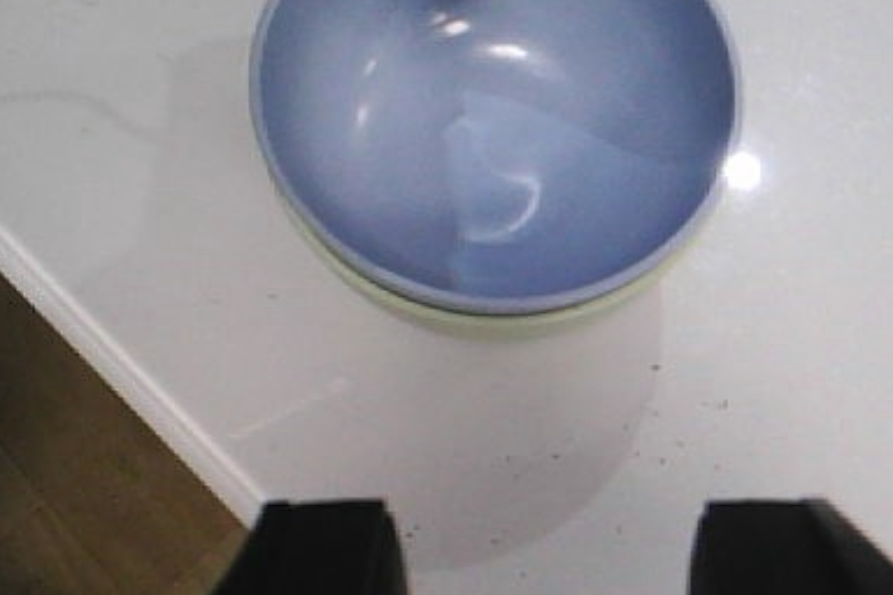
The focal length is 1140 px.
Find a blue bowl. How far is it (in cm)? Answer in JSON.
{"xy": [505, 142], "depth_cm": 37.1}
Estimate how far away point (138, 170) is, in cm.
38.3
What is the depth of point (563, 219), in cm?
35.8
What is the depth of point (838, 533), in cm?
10.2
